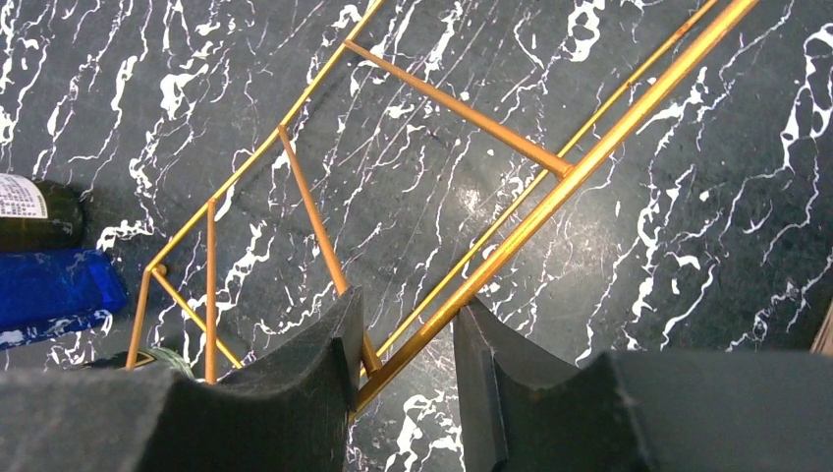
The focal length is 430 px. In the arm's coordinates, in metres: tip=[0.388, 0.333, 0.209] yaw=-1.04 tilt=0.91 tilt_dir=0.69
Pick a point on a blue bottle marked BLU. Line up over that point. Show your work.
Blue bottle marked BLU: at (62, 289)
Where the gripper would land: (451, 268)
Offset right in the picture ~ -0.311 m
Offset up in the picture ~ -0.017 m
Picture right, in the arm's axes = (cos(yaw), sin(yaw)) = (cos(-1.04), sin(-1.04)) = (0.506, -0.862)
Picture up, in the arm's axes = (-sin(yaw), cos(yaw)) = (0.862, 0.506)
Move = offset right * picture right + offset up * picture up = -0.311 * (0.506, -0.862) + (-0.017) * (0.862, 0.506) = (-0.172, 0.259) m
Goal = tip + move = (0.388, 0.333) + (-0.172, 0.259) = (0.216, 0.592) m
Distance to move = sqrt((-0.172)**2 + 0.259**2) = 0.311 m
Lined up already (within 0.02 m)? 0.311 >= 0.02, so no
